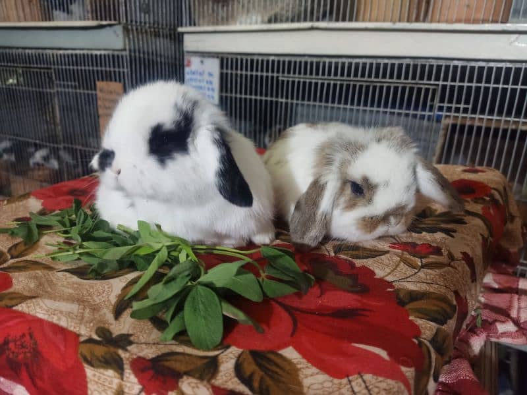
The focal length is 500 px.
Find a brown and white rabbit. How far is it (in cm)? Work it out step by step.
Location: (351, 182)
Endpoints: (272, 178), (456, 191)
Size in the image = sqrt((456 - 272)**2 + (191 - 178)**2) = 184 px
True size ~ 19.2 cm
Distance from the camera = focal length * true size / size in the image = 500 * 19.2 / 184 = 52.2 cm
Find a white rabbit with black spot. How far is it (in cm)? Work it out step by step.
Location: (182, 169)
Endpoints: (110, 122), (273, 230)
Size in the image = sqrt((273 - 110)**2 + (230 - 122)**2) = 196 px
True size ~ 17.8 cm
Distance from the camera = focal length * true size / size in the image = 500 * 17.8 / 196 = 45.4 cm
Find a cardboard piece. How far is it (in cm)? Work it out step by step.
Location: (107, 101)
Endpoints: (101, 136), (111, 81)
Size in the image = sqrt((111 - 101)**2 + (136 - 81)**2) = 56 px
True size ~ 10.6 cm
Distance from the camera = focal length * true size / size in the image = 500 * 10.6 / 56 = 94.6 cm
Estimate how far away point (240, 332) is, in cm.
36.7
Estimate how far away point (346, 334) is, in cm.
37.4
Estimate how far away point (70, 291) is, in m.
0.408
